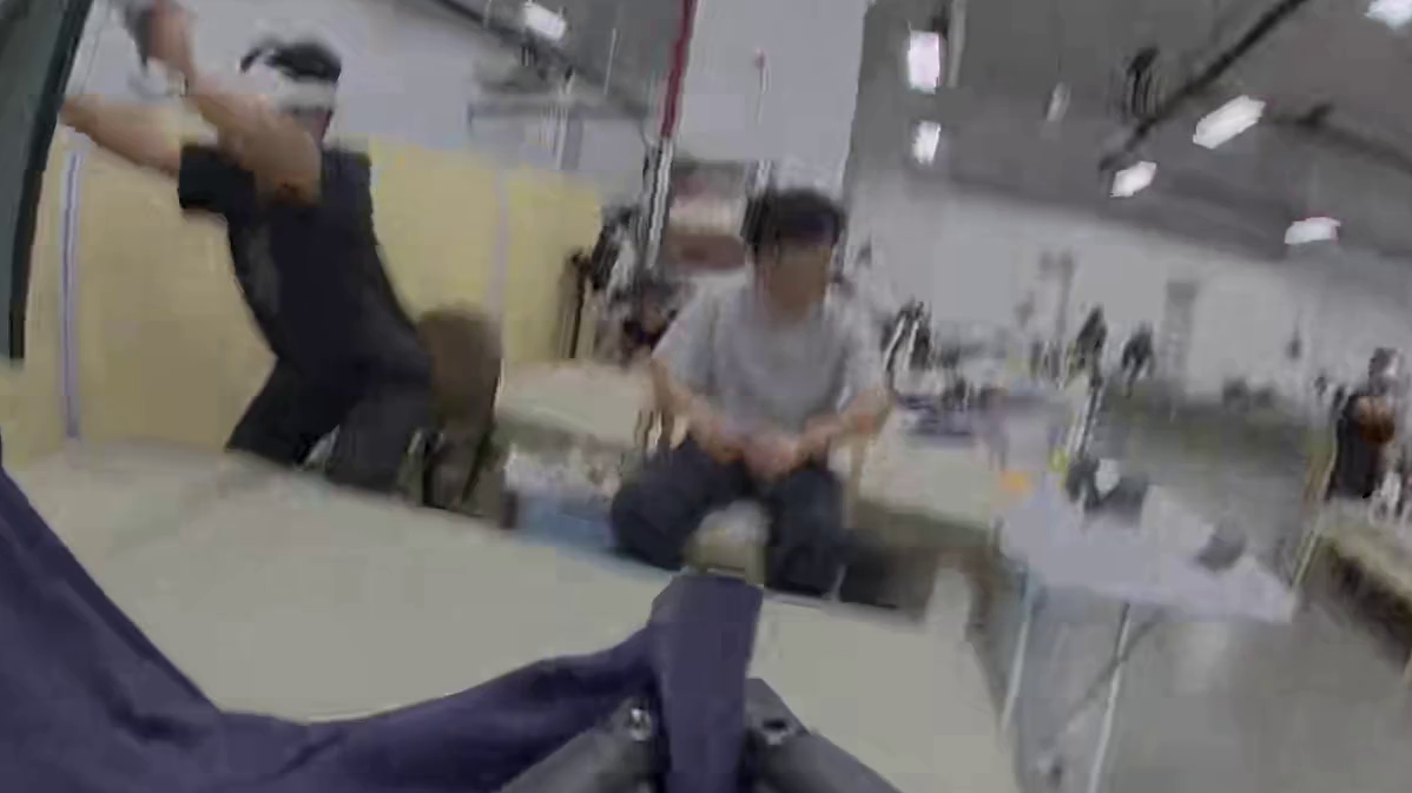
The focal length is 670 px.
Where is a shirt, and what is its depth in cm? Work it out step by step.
Pixel: (773, 374)
Edge pixels: (667, 335), (880, 385)
Size in pixels = √((880 − 667)² + (385 − 335)²) = 219 px
Physical size ≈ 54.5 cm
Depth = focal length × physical size ÷ size in pixels = 670 × 54.5 ÷ 219 = 166.7 cm
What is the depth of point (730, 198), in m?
3.916
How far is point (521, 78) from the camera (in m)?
8.830
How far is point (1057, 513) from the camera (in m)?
1.020
